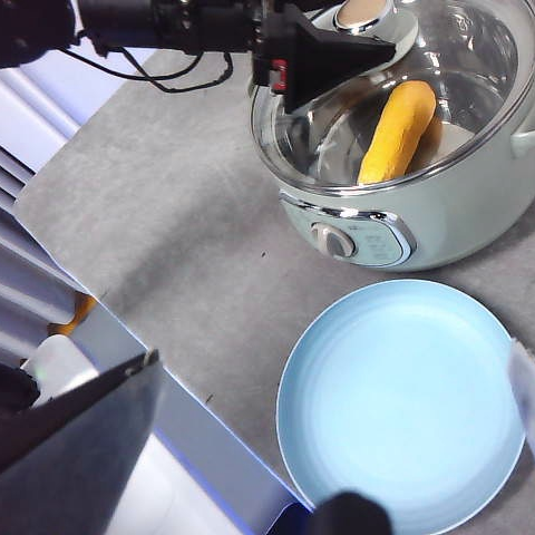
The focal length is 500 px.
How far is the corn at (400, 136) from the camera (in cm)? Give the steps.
Actual size ≈ 4.0 cm
Edges: (377, 125), (417, 145)
Apparent size = √((417 − 377)² + (145 − 125)²) = 45 px
Distance = focal length × actual size ÷ apparent size = 500 × 4.0 ÷ 45 = 44.4 cm
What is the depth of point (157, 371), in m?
0.123
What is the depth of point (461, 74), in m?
0.476
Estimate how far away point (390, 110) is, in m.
0.451
